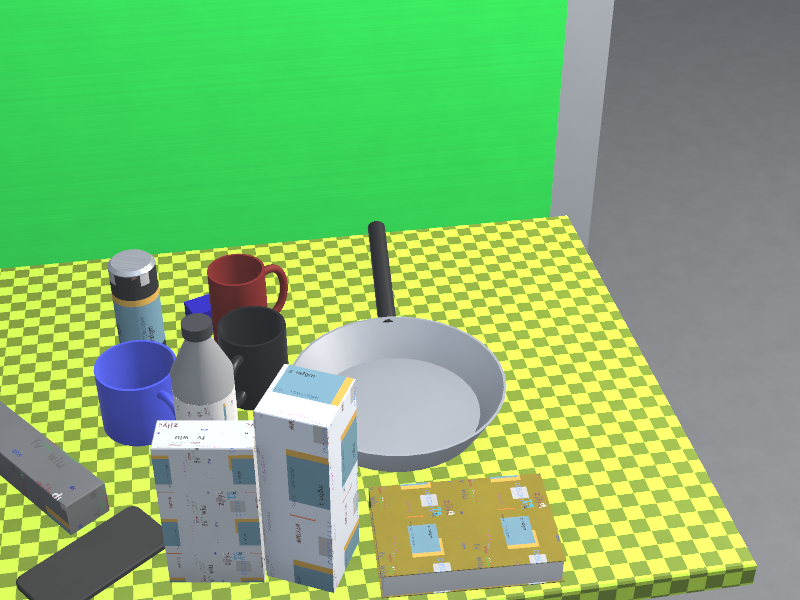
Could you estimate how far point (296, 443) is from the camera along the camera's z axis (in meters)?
1.101

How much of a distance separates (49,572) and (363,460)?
0.330m

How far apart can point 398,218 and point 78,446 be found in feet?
2.121

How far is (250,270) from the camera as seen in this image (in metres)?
1.479

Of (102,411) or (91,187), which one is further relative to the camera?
(91,187)

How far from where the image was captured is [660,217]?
121.96 inches

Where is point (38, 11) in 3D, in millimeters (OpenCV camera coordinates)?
(-448, -357, 1567)

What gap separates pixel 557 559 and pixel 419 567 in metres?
0.131

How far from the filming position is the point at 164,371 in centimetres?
140.6

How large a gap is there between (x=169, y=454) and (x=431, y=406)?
1.265ft

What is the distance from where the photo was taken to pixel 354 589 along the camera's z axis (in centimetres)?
120.4

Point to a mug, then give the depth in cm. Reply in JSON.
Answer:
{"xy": [253, 358], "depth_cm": 137.2}

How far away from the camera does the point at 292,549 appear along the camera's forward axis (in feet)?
3.880

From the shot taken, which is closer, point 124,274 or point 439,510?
point 439,510

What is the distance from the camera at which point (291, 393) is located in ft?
3.658

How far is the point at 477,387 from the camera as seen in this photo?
143.3cm

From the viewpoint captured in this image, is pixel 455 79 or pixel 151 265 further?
pixel 455 79

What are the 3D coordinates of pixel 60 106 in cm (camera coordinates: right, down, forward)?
(-44.2, -25.2, 164.5)
